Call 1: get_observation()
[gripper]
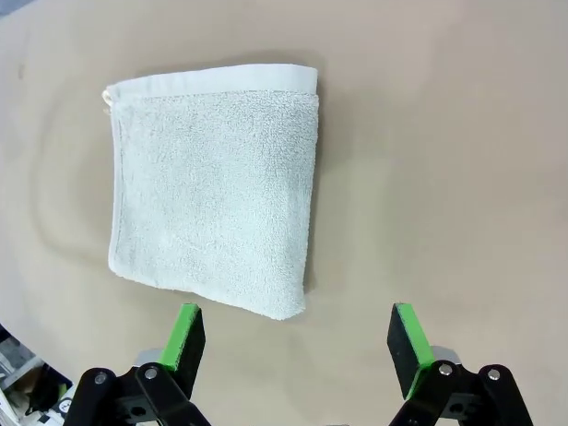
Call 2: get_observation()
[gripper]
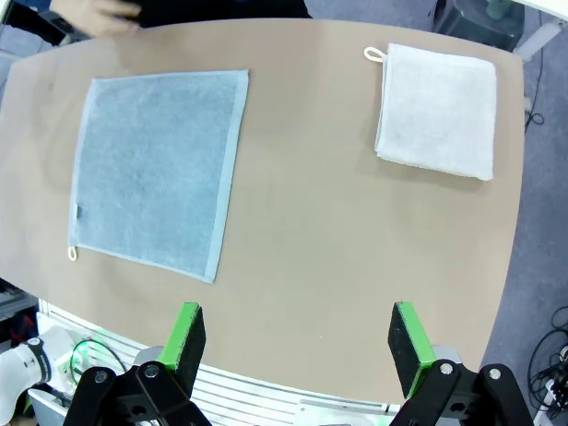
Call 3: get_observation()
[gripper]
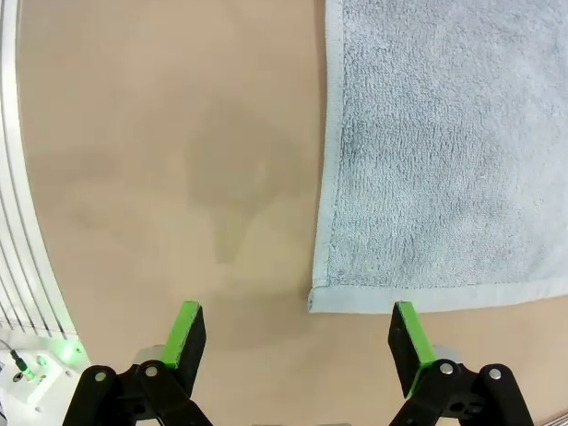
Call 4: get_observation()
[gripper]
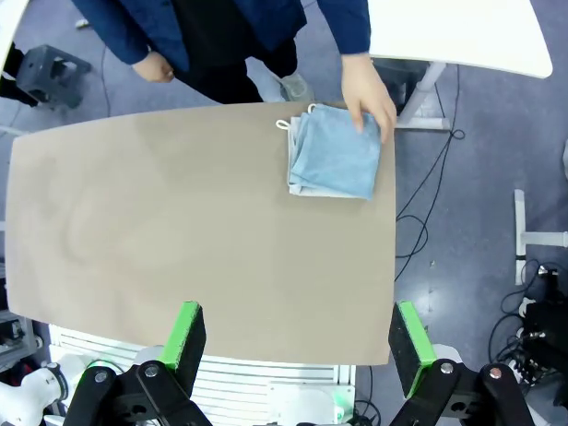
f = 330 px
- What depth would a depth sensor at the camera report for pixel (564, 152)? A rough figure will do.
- About 146 centimeters.
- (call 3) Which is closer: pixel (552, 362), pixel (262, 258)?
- Pixel (262, 258).
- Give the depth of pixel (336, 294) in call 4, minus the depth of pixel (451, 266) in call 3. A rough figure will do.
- 54 centimeters.
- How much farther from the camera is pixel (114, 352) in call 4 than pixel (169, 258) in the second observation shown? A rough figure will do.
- 38 centimeters.
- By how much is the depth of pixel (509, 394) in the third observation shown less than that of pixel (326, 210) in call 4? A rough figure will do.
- 65 centimeters.
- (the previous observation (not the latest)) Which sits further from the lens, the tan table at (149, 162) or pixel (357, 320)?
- Pixel (357, 320).
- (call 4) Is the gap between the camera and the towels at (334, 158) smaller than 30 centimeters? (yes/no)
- No.
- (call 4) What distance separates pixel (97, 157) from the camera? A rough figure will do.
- About 81 centimeters.
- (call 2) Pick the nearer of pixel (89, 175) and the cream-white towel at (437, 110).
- The cream-white towel at (437, 110).
